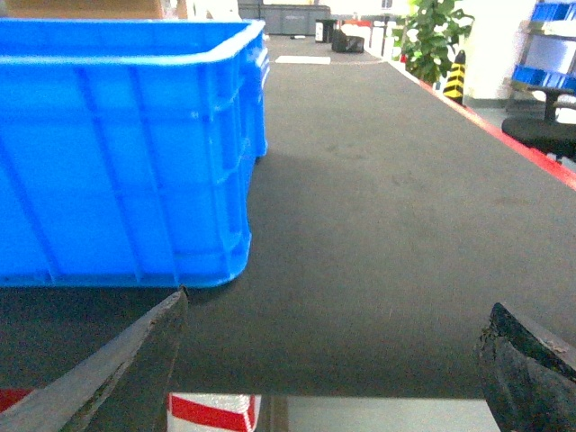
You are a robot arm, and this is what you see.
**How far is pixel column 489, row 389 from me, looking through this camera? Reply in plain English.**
The distance from the camera to pixel column 489, row 389 is 93 millimeters.

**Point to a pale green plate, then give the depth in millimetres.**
I can't see the pale green plate here.

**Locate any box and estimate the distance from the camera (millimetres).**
column 118, row 154, 225 millimeters

